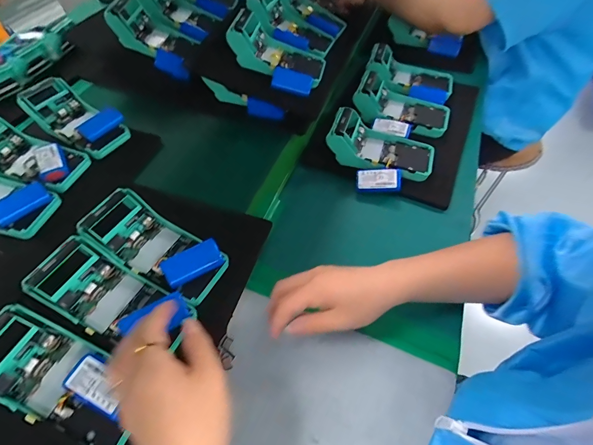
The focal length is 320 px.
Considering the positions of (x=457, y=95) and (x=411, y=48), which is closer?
(x=457, y=95)

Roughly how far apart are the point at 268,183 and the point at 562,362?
411 mm

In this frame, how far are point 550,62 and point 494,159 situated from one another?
29.4 centimetres

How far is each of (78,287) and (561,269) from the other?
0.494m

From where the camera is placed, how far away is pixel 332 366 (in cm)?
37.1

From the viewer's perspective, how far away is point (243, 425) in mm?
327

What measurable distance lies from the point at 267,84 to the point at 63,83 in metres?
0.350

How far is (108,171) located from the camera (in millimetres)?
541

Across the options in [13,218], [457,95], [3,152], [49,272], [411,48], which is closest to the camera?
[49,272]

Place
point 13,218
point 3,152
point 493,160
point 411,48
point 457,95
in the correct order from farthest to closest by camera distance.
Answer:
point 493,160
point 411,48
point 457,95
point 3,152
point 13,218

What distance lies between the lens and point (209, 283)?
39.0cm

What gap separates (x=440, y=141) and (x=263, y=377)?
47.4 cm

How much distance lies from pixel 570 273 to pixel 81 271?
0.497 m

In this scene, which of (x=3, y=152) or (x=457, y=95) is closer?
(x=3, y=152)

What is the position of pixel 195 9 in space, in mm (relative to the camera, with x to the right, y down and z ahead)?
(-221, -468, 713)

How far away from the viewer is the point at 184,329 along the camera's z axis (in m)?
0.284

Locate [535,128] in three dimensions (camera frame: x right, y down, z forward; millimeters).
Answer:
(593, -232, 804)

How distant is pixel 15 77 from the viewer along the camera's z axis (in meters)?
0.639

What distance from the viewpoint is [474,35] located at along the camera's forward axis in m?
0.679

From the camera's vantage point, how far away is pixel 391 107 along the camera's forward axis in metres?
0.624

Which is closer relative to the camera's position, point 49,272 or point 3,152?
point 49,272

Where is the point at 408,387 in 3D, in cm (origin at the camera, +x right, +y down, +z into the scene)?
(12.4, 18.3, 35.8)

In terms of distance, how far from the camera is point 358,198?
0.515m
